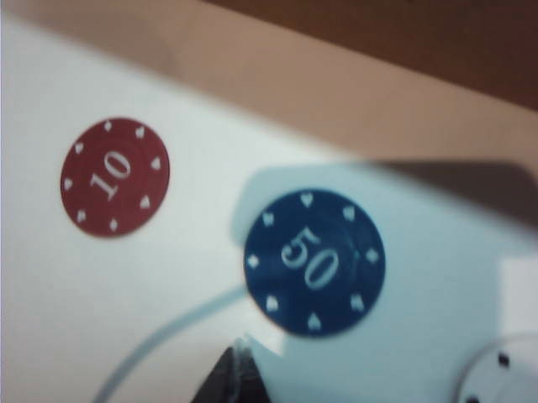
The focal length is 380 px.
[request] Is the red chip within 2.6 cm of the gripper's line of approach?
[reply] no
